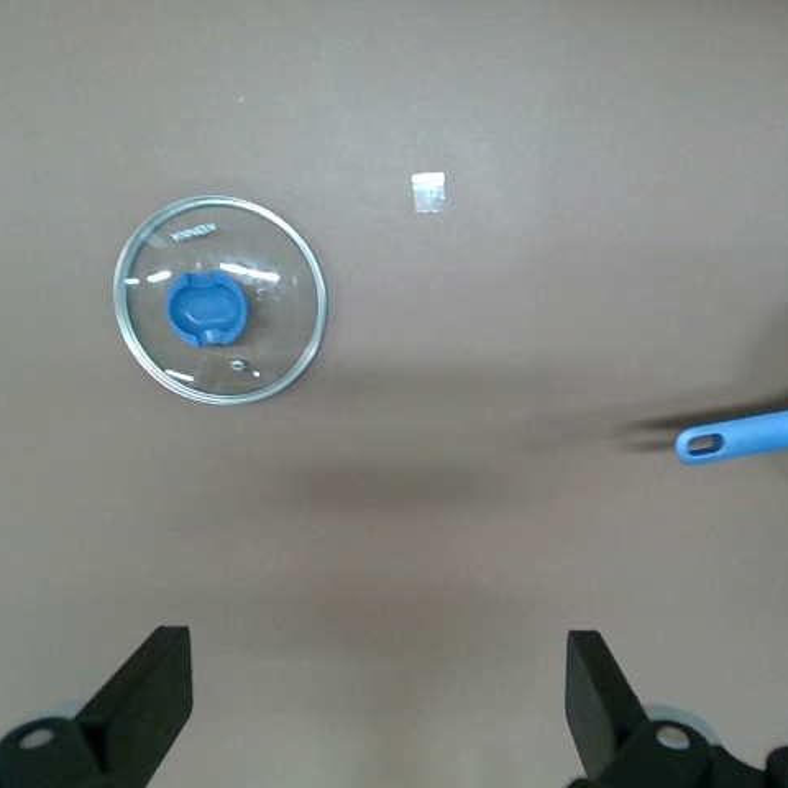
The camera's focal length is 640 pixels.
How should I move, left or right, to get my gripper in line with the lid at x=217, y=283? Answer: left
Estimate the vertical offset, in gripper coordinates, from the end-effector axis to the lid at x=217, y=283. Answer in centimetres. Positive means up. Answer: 12.2
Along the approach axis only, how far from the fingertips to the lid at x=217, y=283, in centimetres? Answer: 32.0
